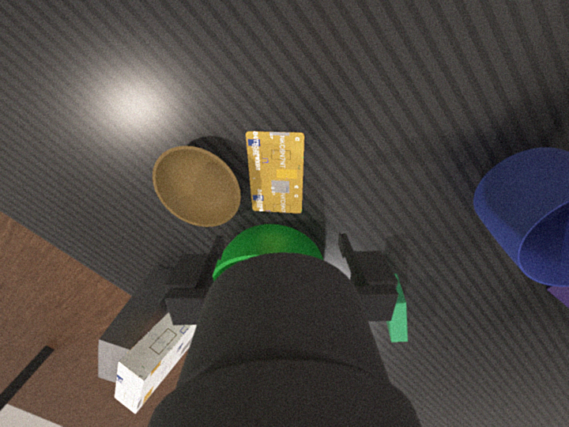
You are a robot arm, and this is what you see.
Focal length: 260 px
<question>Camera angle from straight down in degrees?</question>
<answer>34 degrees</answer>
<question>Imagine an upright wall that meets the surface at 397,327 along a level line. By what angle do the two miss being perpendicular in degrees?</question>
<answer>0 degrees</answer>
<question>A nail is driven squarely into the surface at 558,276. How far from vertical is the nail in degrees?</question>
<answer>89 degrees</answer>
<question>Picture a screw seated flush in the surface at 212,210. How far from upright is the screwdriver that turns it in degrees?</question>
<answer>41 degrees</answer>
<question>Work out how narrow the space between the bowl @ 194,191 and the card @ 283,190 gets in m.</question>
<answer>0.015 meters</answer>
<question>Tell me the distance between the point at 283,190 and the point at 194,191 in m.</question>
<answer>0.096 meters</answer>
